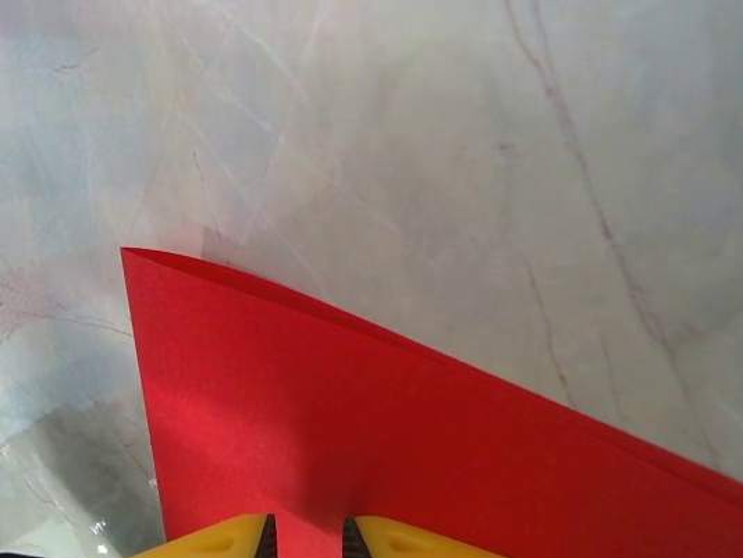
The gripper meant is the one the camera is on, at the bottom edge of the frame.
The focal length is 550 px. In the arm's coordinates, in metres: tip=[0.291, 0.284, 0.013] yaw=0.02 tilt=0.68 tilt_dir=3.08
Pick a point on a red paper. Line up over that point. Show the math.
Red paper: pixel (298, 411)
Going straight down, the gripper lands at: (324, 532)
Gap right in the picture ≈ -0.005 m
Gap up in the picture ≈ 0.023 m
Picture right, in the arm's axes = (cos(yaw), sin(yaw)) = (cos(0.02), sin(0.02)) = (1.000, 0.020)
Picture up, in the arm's axes = (-sin(yaw), cos(yaw)) = (-0.020, 1.000)
Move = gap right × picture right + gap up × picture up = -0.005 × (1.000, 0.020) + 0.023 × (-0.020, 1.000) = (-0.005, 0.023) m
Target = tip + move = (0.291, 0.284) + (-0.005, 0.023) = (0.286, 0.307) m
Distance to move = √((-0.005)² + 0.023²) = 0.024 m
Already lined up (within 0.02 m)? 0.024 ≥ 0.02, so no
